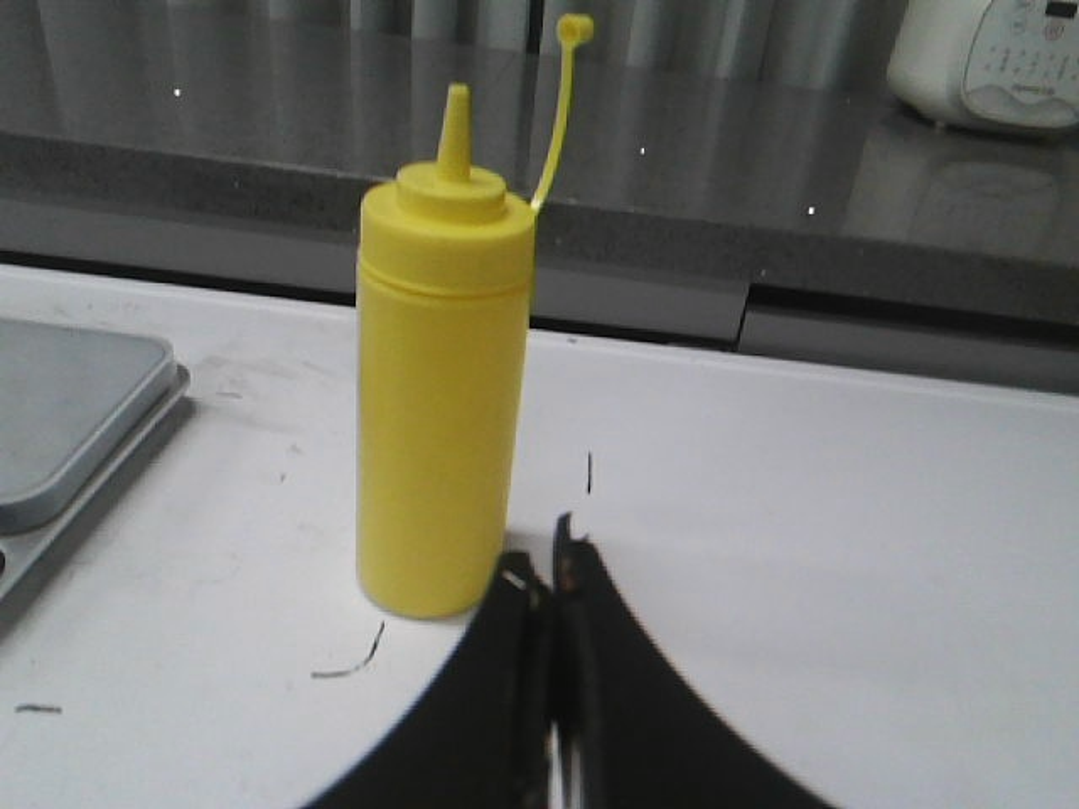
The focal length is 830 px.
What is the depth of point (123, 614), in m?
0.329
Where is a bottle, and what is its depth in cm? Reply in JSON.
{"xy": [447, 240], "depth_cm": 26.5}
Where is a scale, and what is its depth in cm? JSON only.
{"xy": [85, 391], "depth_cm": 39.8}
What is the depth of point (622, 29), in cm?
105.0
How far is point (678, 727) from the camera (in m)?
0.071
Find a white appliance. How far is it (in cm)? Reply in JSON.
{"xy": [975, 63], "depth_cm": 83.7}
